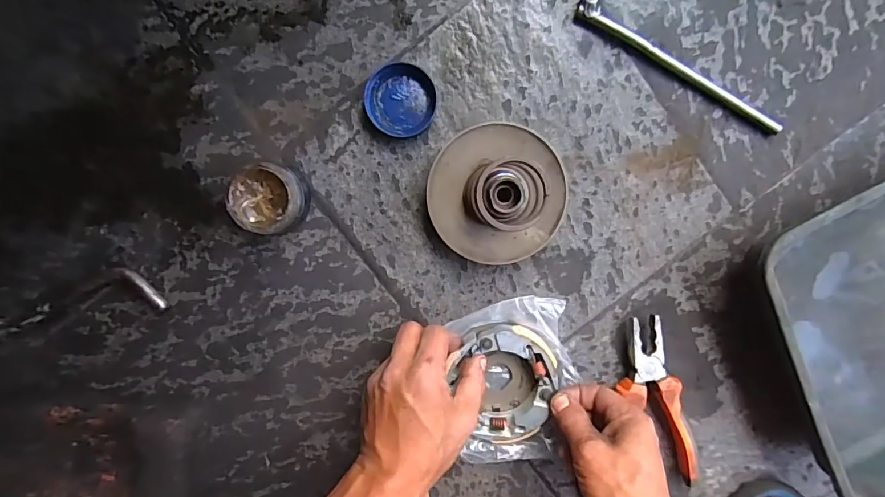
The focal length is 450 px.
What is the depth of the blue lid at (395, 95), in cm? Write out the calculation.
Endpoints: (399, 62), (399, 138)
True size ~ 6.6 cm
Apparent size = 138 - 62 = 76 px
Depth = focal length * true size / apparent size = 450 * 6.6 / 76 = 39.1 cm
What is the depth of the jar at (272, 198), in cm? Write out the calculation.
Endpoints: (225, 198), (309, 198)
True size ~ 7.3 cm
Apparent size = 309 - 225 = 84 px
Depth = focal length * true size / apparent size = 450 * 7.3 / 84 = 39.1 cm
